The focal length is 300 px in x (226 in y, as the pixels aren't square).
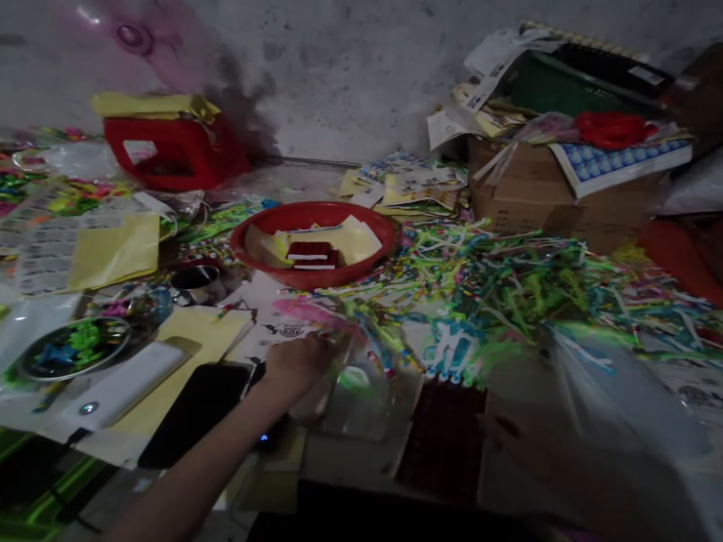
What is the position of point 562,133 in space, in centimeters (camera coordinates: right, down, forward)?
(38.9, -35.4, 54.3)

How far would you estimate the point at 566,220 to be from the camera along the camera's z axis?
2.236ft

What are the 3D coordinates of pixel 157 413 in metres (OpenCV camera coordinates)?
(-0.285, 0.263, 0.462)

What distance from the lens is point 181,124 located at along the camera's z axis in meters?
0.82

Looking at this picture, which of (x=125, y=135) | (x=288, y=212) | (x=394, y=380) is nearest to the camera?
(x=394, y=380)

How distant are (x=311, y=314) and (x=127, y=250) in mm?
520

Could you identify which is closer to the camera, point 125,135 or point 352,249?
point 352,249

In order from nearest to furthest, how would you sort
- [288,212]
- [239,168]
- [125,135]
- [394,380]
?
1. [394,380]
2. [288,212]
3. [125,135]
4. [239,168]

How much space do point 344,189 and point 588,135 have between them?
68.3 centimetres

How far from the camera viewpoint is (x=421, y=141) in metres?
0.95

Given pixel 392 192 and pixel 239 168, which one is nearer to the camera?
pixel 392 192

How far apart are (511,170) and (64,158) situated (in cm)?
127.4

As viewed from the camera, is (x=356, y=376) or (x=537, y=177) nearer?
(x=356, y=376)

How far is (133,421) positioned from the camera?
0.46 metres

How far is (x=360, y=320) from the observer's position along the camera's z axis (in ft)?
1.79

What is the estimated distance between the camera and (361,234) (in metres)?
0.77

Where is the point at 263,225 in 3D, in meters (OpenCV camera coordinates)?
(-0.238, -0.147, 0.742)

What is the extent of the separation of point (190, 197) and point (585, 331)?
1.09m

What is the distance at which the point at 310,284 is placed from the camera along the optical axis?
2.147 ft

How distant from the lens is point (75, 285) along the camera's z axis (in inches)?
26.37

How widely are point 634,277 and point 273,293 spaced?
809mm

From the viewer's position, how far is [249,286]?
2.250 feet

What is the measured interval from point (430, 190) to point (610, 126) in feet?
1.33
